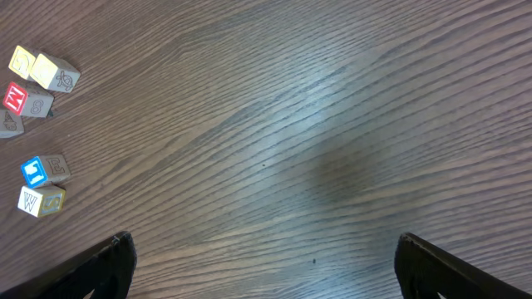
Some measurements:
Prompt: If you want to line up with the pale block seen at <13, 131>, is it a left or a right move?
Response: Left, I think.

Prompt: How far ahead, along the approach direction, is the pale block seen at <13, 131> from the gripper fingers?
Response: 24.0cm forward.

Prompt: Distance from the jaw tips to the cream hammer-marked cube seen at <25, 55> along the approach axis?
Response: About 24.3cm along the axis.

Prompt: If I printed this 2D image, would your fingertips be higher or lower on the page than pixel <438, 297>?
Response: In the 2D image, the fingertips appear higher than pixel <438, 297>.

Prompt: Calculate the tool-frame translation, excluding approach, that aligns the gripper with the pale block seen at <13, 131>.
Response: It's 31.6cm left and 4.9cm down in the gripper's frame.

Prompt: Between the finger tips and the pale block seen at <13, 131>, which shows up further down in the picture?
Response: The finger tips are further down in the picture.

